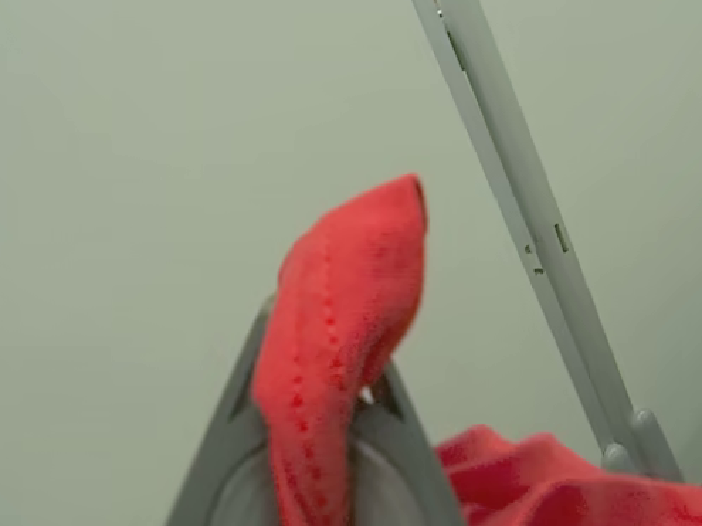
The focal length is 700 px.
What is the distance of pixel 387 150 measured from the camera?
0.654 metres

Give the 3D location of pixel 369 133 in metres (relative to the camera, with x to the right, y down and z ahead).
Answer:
(0.017, -0.120, 0.643)

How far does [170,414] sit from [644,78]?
713mm

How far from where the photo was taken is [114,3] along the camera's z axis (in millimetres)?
506

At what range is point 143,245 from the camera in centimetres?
50.7

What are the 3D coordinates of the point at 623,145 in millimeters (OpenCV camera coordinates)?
(327, -142, 858)

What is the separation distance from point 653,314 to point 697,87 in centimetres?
32.0

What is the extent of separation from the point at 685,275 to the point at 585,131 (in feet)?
0.833

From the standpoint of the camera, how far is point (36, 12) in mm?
470

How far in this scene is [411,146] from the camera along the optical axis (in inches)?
26.44

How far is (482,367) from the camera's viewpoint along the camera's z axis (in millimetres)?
710

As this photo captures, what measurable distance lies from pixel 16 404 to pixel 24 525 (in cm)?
8.2

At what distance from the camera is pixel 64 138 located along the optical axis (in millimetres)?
478

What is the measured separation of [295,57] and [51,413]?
35.4cm

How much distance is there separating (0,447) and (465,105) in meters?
0.531

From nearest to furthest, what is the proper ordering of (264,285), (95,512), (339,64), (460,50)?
(95,512), (264,285), (339,64), (460,50)

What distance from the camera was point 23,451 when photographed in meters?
0.447

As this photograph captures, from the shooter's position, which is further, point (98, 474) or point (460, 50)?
point (460, 50)

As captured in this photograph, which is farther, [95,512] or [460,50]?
[460,50]

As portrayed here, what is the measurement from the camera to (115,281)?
49.2 centimetres

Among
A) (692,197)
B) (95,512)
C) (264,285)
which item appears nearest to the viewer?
(95,512)

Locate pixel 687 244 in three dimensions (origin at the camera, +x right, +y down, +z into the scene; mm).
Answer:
(433, -24, 923)

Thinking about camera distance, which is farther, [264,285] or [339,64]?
[339,64]
